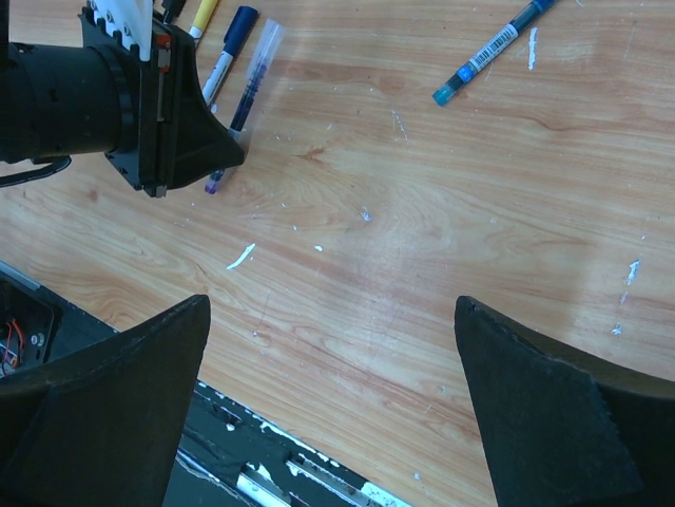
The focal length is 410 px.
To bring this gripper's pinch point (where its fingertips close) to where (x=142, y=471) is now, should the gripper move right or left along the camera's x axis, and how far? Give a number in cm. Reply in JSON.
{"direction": "left", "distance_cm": 4.0}

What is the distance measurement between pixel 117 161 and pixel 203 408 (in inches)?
8.12

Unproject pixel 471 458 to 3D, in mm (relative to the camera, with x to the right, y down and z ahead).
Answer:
(83, 125, 245)

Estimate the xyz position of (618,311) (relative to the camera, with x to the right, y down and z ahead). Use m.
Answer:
(0.153, 0.032, 0.218)

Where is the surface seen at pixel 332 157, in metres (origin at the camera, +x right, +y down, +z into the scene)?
(-0.001, -0.068, 0.302)

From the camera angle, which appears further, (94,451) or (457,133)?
(457,133)

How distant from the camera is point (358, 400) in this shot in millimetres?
280

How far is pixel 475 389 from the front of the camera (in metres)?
0.130

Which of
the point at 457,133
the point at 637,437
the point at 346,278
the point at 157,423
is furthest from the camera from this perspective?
the point at 346,278

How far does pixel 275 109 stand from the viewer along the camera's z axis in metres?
0.328

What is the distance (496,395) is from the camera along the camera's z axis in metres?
0.113

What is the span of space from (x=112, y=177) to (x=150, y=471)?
0.380 m

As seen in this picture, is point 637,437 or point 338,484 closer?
point 637,437

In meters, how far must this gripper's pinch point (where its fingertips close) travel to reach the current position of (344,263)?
0.144

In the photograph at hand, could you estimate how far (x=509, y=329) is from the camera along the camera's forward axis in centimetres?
11.1

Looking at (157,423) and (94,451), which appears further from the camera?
(157,423)

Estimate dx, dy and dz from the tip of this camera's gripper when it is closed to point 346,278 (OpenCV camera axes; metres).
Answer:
(0.015, 0.000, 0.141)

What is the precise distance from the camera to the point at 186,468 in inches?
13.34

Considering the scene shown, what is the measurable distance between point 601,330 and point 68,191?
503mm

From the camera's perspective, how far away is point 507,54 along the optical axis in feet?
0.828

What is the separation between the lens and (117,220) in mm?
404

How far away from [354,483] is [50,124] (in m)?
0.281

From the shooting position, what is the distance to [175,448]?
120 millimetres

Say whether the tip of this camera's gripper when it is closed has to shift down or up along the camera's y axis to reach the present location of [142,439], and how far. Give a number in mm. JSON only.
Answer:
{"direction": "down", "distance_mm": 26}

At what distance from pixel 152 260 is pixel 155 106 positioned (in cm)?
18.6

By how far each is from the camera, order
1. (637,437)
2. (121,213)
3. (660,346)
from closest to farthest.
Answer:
(637,437), (660,346), (121,213)

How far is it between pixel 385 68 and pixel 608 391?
0.878 ft
